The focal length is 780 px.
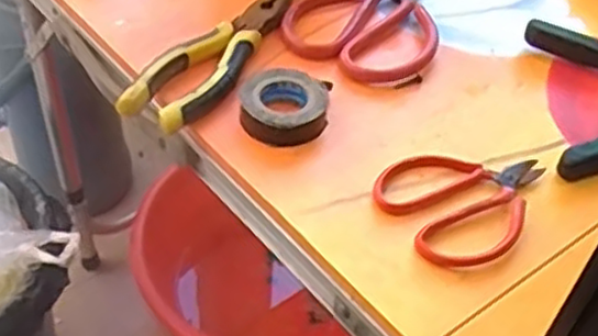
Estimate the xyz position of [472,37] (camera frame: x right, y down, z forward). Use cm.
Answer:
(12.5, -9.4, 56.2)

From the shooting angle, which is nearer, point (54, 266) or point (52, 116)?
point (54, 266)

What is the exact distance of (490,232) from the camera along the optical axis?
43.0 cm

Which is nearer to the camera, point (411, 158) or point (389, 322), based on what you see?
point (389, 322)

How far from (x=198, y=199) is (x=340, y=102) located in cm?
58.4

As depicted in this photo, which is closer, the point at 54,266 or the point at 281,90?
the point at 281,90

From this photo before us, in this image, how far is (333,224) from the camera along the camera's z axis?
17.08 inches

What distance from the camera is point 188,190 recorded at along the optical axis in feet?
3.439

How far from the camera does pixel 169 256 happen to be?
1071 millimetres

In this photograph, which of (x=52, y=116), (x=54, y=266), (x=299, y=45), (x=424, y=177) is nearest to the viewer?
(x=424, y=177)

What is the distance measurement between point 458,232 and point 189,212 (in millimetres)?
674

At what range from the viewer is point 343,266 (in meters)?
0.413

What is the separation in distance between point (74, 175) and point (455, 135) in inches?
22.37

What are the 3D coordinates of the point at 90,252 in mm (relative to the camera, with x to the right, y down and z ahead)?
(-279, 113, 1034)

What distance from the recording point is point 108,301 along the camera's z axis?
1.069 metres

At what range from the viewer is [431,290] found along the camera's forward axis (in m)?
0.405

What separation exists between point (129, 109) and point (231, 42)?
0.085 meters

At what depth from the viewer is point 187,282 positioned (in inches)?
42.31

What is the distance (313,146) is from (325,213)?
2.16 inches

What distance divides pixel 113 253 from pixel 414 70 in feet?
2.119

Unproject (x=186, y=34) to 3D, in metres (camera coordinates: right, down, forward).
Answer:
(-0.079, -0.093, 0.543)

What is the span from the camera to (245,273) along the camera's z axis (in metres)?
1.092

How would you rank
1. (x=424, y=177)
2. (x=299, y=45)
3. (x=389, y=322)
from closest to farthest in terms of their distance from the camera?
(x=389, y=322) → (x=424, y=177) → (x=299, y=45)
